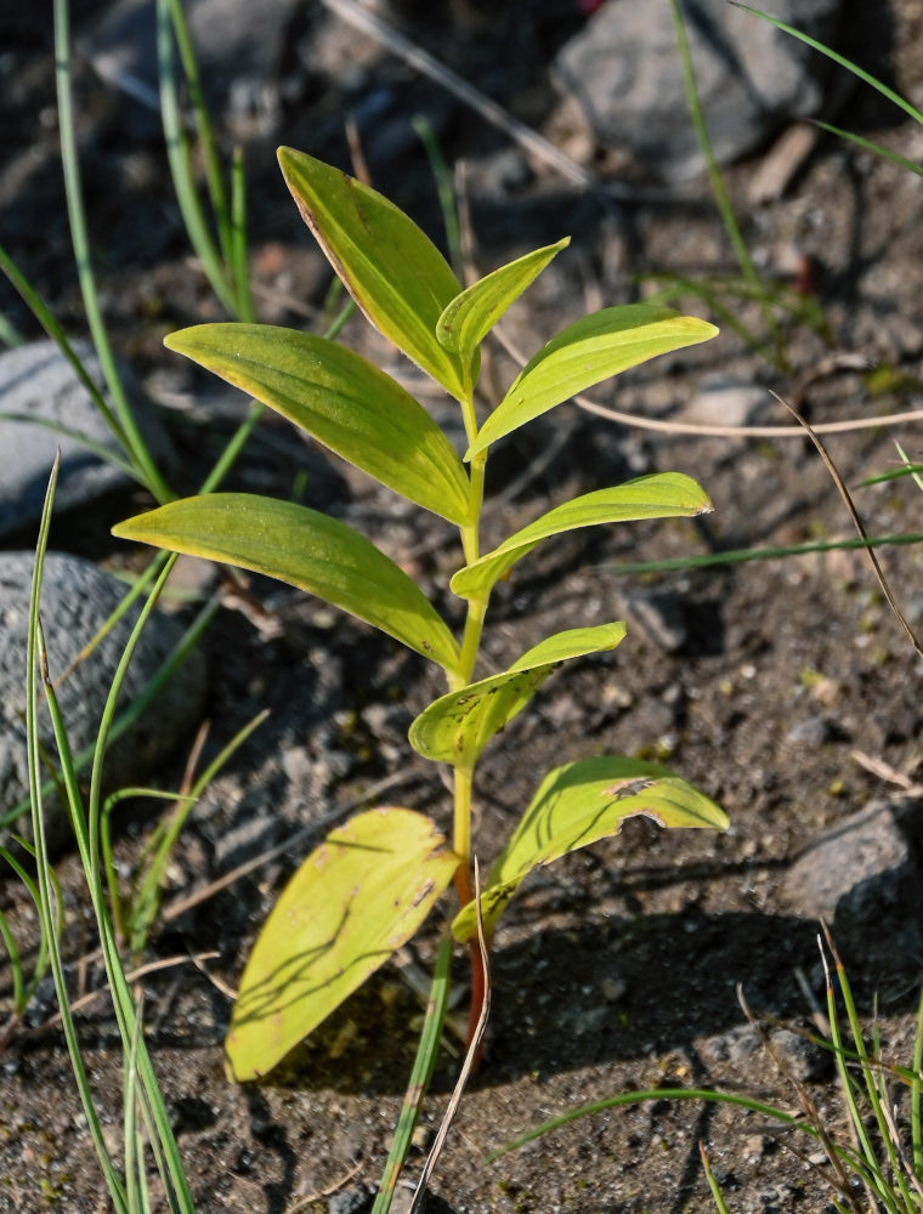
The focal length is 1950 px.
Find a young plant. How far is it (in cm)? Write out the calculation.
Position in the image: (377, 593)
Opposite edges: (311, 1030), (428, 243)
Span in the image = sqrt((428 - 311)^2 + (1030 - 243)^2) = 796 px
True span ≈ 14.6 cm
Depth = focal length * true span / span in the image = 1950 * 14.6 / 796 = 35.8 cm
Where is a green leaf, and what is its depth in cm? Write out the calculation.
Position in the image: (301, 561)
Opposite edges: (136, 515), (457, 646)
Span in the image = sqrt((457 - 136)^2 + (646 - 515)^2) = 347 px
True span ≈ 6.2 cm
Depth = focal length * true span / span in the image = 1950 * 6.2 / 347 = 34.8 cm
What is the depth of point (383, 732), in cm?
46.9
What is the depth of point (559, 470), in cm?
52.3
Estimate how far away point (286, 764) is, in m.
0.462
